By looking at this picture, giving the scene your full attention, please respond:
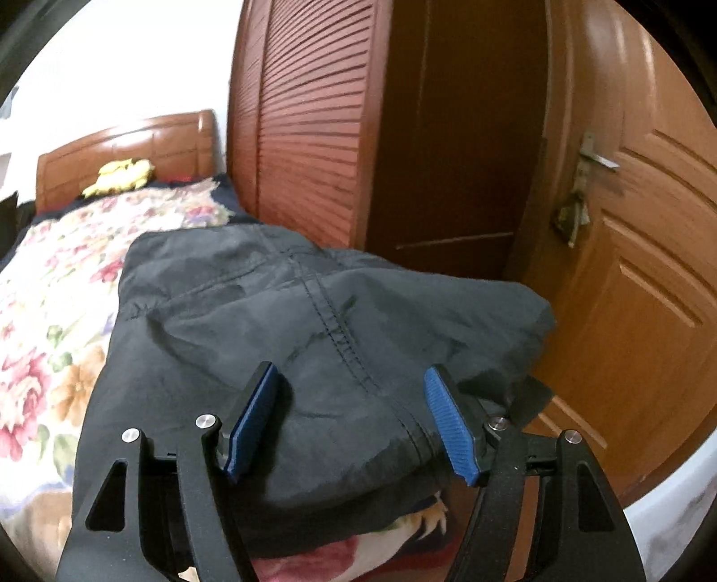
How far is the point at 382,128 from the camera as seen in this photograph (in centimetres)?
30.3

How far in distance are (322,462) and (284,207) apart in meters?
0.689

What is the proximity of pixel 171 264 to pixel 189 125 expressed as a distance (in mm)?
1825

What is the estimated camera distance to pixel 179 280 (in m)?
0.199

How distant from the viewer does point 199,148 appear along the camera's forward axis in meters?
1.437

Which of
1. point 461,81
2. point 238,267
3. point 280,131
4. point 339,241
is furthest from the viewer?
point 280,131

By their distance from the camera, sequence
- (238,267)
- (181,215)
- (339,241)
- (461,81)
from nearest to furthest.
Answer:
(238,267) → (461,81) → (339,241) → (181,215)

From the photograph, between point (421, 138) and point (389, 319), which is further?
point (421, 138)

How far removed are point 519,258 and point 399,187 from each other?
1.431 feet

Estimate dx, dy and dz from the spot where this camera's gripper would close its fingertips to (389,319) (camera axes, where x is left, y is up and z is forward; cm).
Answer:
(-1.9, 2.5, 1.1)

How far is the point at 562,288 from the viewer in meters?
0.538

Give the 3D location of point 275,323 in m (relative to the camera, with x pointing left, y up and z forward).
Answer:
(0.041, -0.014, 0.146)

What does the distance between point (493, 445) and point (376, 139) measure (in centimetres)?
35.0

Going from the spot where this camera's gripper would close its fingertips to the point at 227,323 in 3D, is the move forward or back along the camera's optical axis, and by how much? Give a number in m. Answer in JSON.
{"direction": "forward", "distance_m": 0.026}

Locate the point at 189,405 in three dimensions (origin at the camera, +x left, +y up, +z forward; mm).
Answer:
(79, -53, 111)

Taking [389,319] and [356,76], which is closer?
[389,319]

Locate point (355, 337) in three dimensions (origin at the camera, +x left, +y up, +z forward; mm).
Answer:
(-2, -20, 135)

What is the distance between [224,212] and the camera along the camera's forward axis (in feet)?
2.493

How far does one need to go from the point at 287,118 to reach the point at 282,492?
0.695 metres

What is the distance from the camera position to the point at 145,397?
10.7 centimetres

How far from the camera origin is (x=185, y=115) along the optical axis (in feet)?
4.240

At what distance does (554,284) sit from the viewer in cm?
55.5

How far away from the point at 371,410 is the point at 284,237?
0.192 meters

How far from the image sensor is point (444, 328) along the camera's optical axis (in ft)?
0.445

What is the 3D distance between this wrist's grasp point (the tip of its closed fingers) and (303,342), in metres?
0.029

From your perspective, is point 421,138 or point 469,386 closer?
point 469,386

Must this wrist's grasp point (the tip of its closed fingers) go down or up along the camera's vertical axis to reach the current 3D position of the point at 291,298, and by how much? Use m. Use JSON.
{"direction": "up", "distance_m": 0.036}
